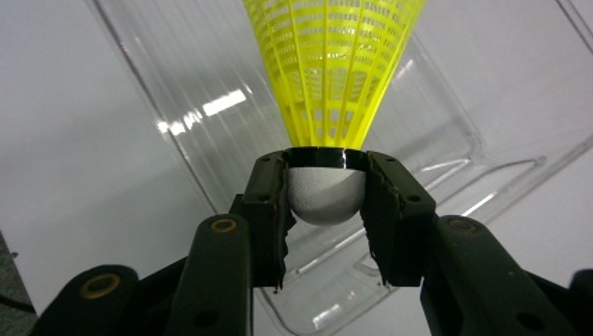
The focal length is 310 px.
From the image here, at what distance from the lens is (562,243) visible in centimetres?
18.9

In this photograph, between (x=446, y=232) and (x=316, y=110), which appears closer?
(x=446, y=232)

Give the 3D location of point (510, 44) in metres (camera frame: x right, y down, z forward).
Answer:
(0.146, -0.084, 0.205)

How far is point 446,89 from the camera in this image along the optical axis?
19.3 cm

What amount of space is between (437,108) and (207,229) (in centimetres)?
17.0

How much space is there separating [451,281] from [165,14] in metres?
0.191

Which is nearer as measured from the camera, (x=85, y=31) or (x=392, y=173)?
(x=392, y=173)

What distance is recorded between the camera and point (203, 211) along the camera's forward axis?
0.162 meters

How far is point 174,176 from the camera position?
0.534ft

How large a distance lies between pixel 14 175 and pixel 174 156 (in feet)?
0.254

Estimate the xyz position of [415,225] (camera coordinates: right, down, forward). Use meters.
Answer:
(0.029, 0.014, 0.075)

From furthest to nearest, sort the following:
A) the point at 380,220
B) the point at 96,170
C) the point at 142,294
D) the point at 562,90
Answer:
the point at 562,90 → the point at 96,170 → the point at 380,220 → the point at 142,294

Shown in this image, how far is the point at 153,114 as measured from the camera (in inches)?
6.51

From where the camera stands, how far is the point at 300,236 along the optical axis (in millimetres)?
166

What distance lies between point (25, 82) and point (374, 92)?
179 millimetres

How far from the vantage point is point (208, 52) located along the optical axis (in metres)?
0.175

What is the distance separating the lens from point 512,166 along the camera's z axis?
0.629ft

